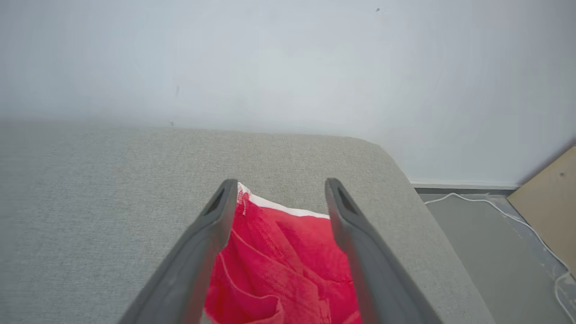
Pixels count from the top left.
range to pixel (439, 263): 27 cm.
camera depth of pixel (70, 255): 20 cm.
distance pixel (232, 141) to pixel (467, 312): 38 cm.
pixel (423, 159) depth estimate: 70 cm.
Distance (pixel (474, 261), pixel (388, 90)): 62 cm.
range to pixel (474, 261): 67 cm.
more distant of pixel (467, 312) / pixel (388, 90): Pixel (388, 90).
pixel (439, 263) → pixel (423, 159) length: 51 cm.
